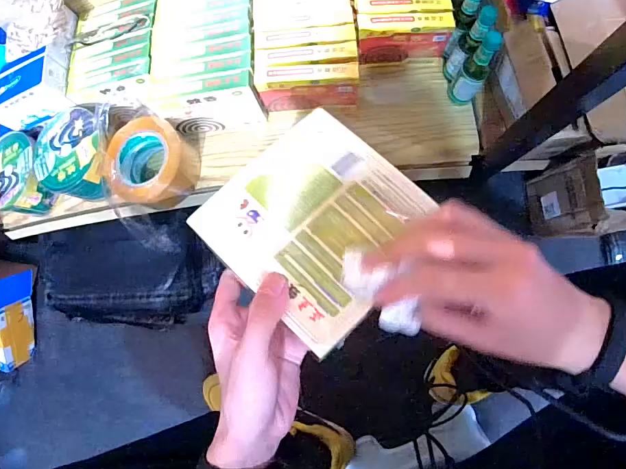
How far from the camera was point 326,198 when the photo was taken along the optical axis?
0.30 metres

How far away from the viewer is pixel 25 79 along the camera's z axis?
0.47m

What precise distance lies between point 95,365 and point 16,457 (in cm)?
43.4

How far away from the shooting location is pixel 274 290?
0.27 m

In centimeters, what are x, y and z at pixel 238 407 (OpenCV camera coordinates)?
(-5.3, 11.9, 27.1)

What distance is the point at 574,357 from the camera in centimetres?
23.1

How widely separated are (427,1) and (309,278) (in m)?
0.45

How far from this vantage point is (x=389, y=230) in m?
0.30

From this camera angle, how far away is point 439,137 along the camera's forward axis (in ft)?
2.04

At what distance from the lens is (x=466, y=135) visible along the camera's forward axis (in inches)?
24.44

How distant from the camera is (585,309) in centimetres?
23.7

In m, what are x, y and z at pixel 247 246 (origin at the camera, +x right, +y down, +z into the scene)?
(-0.046, 0.008, 0.294)

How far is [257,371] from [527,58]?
0.50 metres

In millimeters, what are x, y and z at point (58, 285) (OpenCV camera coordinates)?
(-522, 92, 747)

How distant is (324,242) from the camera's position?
29.2cm
